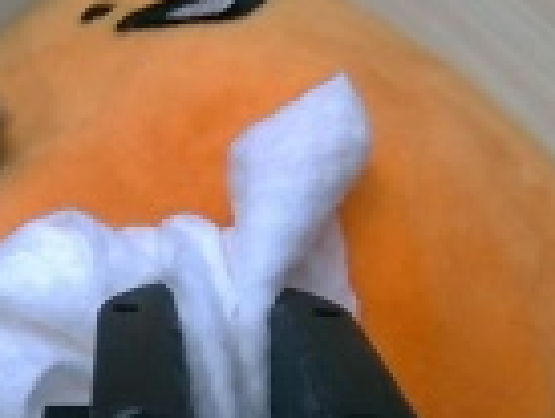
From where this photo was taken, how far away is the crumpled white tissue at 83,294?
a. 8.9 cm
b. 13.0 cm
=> a. 8.9 cm
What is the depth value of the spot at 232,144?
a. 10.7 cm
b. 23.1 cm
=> a. 10.7 cm
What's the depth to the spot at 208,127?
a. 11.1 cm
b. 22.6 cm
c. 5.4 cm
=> a. 11.1 cm
